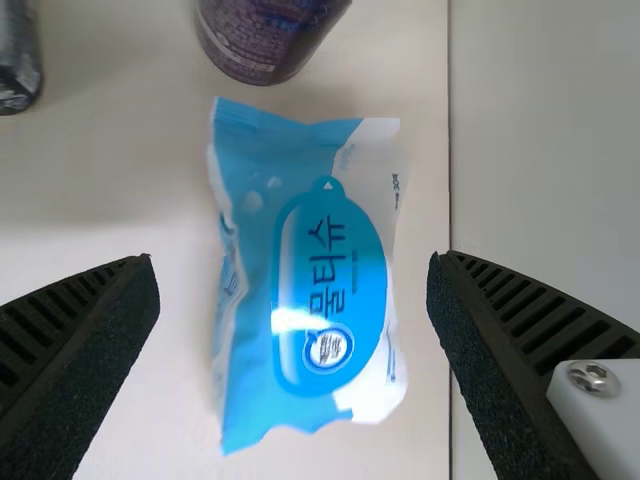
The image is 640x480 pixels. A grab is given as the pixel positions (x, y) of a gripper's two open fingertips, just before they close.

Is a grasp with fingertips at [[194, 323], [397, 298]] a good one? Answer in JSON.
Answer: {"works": true}

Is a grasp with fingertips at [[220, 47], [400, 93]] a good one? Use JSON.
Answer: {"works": false, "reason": "misses"}

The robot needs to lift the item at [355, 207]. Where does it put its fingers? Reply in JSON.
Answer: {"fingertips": [[195, 277], [398, 233]]}

